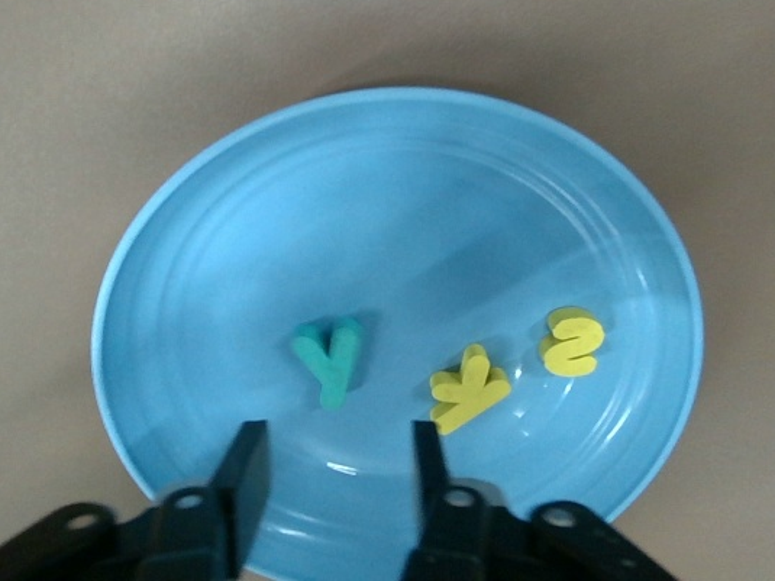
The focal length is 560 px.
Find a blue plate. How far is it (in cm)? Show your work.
Position in the image: (442, 218)
Opposite edges: (100, 408), (682, 248)
Apparent size = sqrt((682 - 100)**2 + (408 - 248)**2) = 604 px
True size ~ 18.8 cm
Distance = focal length * true size / apparent size = 560 * 18.8 / 604 = 17.4 cm
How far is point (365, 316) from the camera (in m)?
0.19
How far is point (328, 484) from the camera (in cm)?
21.8
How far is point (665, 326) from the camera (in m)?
0.18
